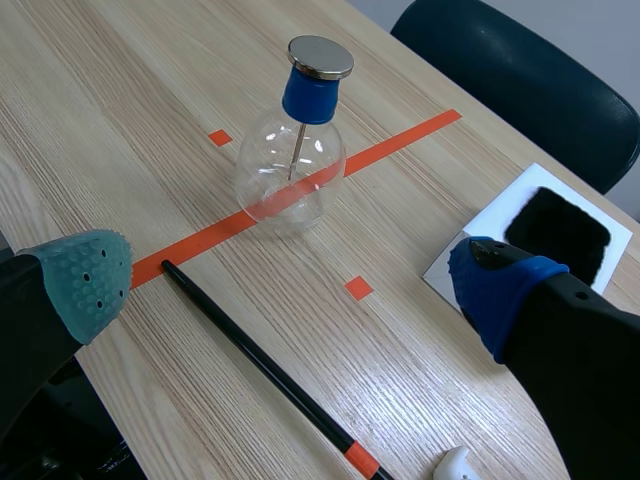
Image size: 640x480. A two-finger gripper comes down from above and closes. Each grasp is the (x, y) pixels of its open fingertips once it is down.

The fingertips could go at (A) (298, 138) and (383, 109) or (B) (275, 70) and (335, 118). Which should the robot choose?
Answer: B

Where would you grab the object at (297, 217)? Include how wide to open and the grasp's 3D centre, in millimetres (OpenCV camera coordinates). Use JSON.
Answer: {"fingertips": [[250, 77], [367, 118]], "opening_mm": 89, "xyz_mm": [-12, -101, 282]}

